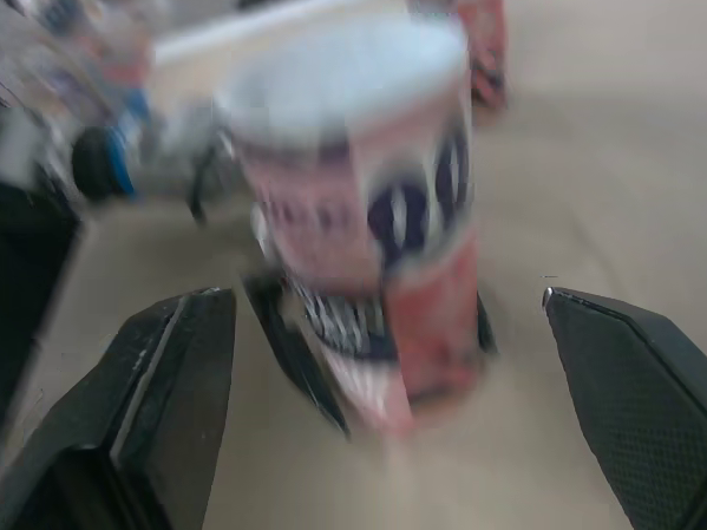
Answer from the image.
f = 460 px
Let me know the depth of point <98, 139>.
0.292 m
Work out how far point <144, 172> is from point <98, 139>.
0.038 m
Give the depth of point <306, 145> relative to the camera.
0.106 m
From where this photo was taken, how far away is point <391, 228>?
0.123 m
Is the gap between the camera and point <632, 447> smaller than 0.04 m? True or false?
false
What distance separates point <171, 194> from the camera?
0.298 m
Camera-to-point <135, 135> range?
0.290 m
Tell me the distance from the camera to point <144, 172>.
0.290 m
